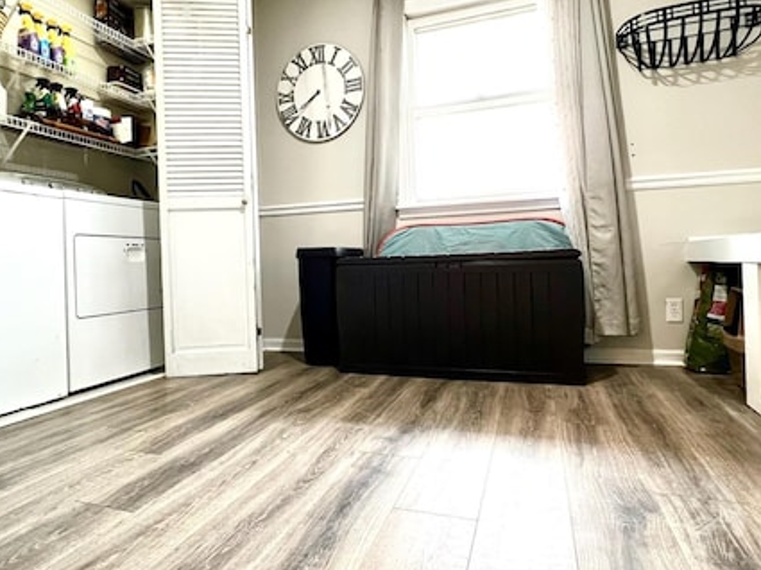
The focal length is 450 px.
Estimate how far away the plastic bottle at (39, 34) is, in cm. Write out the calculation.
Opposite edges: (37, 10), (43, 58)
Physical size ≈ 20.9 cm
Size in pixels = √((43 - 37)² + (58 - 10)²) = 48 px
Distance = focal length × physical size / size in pixels = 450 × 20.9 / 48 = 195.9 cm
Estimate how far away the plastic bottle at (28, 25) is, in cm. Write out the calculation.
Opposite edges: (28, 3), (28, 51)
Physical size ≈ 20.7 cm
Size in pixels = 51 - 3 = 48 px
Distance = focal length × physical size / size in pixels = 450 × 20.7 / 48 = 194.1 cm
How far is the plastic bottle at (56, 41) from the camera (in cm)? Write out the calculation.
Opposite edges: (53, 19), (57, 64)
Physical size ≈ 20.6 cm
Size in pixels = √((57 - 53)² + (64 - 19)²) = 45 px
Distance = focal length × physical size / size in pixels = 450 × 20.6 / 45 = 206.0 cm
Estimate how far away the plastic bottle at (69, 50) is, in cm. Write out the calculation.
Opposite edges: (66, 25), (69, 70)
Physical size ≈ 21.4 cm
Size in pixels = √((69 - 66)² + (70 - 25)²) = 45 px
Distance = focal length × physical size / size in pixels = 450 × 21.4 / 45 = 214.0 cm
